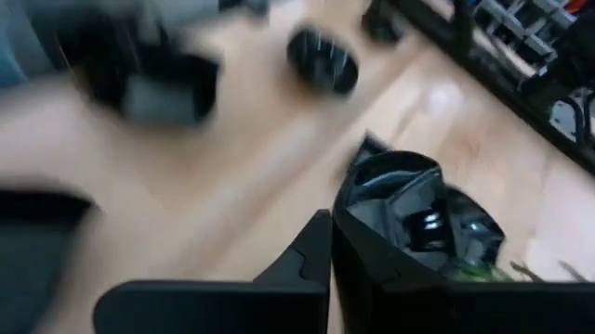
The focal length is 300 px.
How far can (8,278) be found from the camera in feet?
0.547

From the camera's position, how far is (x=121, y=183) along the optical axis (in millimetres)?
216

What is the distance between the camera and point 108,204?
8.13 inches

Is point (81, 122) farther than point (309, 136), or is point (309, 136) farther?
point (309, 136)

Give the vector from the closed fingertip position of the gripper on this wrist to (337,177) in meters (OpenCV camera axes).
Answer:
(0.026, -0.010, 0.177)

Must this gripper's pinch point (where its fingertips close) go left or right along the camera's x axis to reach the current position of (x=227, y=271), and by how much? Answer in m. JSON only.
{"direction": "left", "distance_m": 0.061}

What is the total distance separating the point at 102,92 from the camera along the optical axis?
9.33 inches

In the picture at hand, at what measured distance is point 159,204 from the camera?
0.218 metres

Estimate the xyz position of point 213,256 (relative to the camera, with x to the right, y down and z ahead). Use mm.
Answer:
(-61, 62, 213)

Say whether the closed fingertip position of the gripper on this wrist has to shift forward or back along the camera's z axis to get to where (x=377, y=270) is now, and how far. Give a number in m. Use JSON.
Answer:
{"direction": "back", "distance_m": 0.047}

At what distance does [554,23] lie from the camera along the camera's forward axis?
158.5 cm

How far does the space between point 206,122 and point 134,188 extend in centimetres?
8.3

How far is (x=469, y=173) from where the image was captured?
355 mm

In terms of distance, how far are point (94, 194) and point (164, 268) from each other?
72mm

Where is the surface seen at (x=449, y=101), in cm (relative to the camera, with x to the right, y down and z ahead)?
(20.9, -9.4, 41.6)

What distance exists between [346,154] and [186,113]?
0.155 meters

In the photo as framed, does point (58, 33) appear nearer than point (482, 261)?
Yes

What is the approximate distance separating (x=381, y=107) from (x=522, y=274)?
0.231m

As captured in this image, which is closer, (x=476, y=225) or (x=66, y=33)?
(x=66, y=33)

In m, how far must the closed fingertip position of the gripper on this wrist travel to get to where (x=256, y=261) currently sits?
0.130

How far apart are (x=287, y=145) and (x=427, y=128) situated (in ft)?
0.627

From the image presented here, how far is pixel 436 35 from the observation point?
471mm

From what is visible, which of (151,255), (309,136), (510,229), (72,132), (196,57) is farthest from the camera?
(510,229)

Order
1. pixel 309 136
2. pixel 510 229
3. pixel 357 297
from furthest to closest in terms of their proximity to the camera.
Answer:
pixel 510 229 → pixel 309 136 → pixel 357 297

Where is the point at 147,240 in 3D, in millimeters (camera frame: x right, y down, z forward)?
(-104, 49, 204)

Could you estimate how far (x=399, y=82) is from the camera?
39.8cm

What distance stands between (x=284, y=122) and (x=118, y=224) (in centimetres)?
16.6
